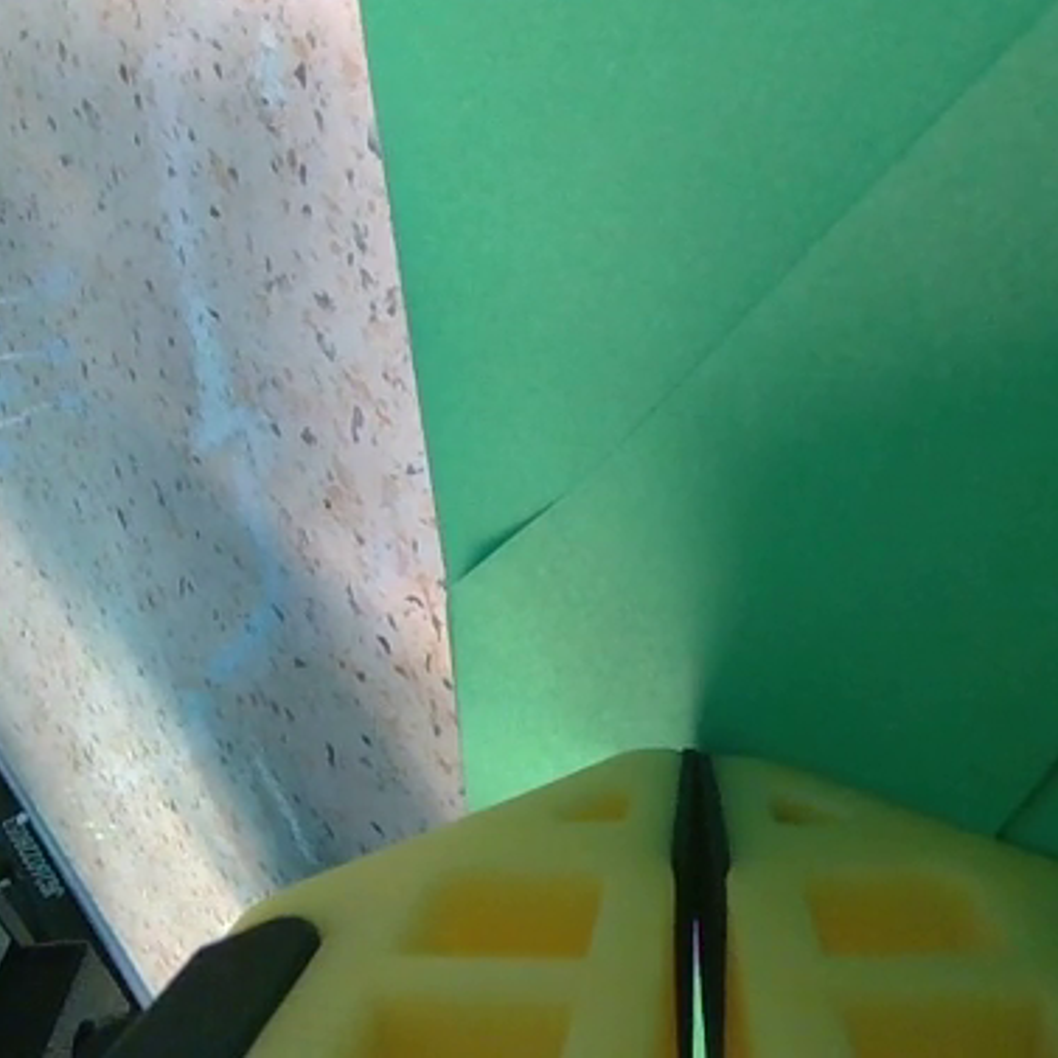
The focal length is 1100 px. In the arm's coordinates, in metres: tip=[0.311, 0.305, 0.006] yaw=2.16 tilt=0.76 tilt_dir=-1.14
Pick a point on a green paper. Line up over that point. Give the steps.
Green paper: at (891, 545)
Where the gripper would land: (715, 794)
Offset right in the picture ≈ 0.017 m
Offset up in the picture ≈ 0.031 m
Picture right, in the arm's axes = (cos(yaw), sin(yaw)) = (cos(2.16), sin(2.16)) = (-0.556, 0.831)
Picture up, in the arm's axes = (-sin(yaw), cos(yaw)) = (-0.831, -0.556)
Move = offset right × picture right + offset up × picture up = 0.017 × (-0.556, 0.831) + 0.031 × (-0.831, -0.556) = (-0.035, -0.003) m
Goal = tip + move = (0.311, 0.305) + (-0.035, -0.003) = (0.276, 0.302) m
Length of the move = √((-0.035)² + (-0.003)²) = 0.035 m
Lined up already (within 0.02 m)? 0.035 ≥ 0.02, so no
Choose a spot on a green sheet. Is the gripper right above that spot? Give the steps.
Green sheet: at (635, 110)
Where the gripper would land: (715, 794)
Offset right in the picture ≈ -0.005 m
Offset up in the picture ≈ 0.057 m
Picture right, in the arm's axes = (cos(yaw), sin(yaw)) = (cos(2.16), sin(2.16)) = (-0.556, 0.831)
Picture up, in the arm's axes = (-sin(yaw), cos(yaw)) = (-0.831, -0.556)
Move = offset right × picture right + offset up × picture up = -0.005 × (-0.556, 0.831) + 0.057 × (-0.831, -0.556) = (-0.045, -0.036) m
Goal = tip + move = (0.311, 0.305) + (-0.045, -0.036) = (0.266, 0.269) m
Length of the move = √((-0.045)² + (-0.036)²) = 0.058 m
Lined up (within 0.02 m)? 0.058 ≥ 0.02, so no
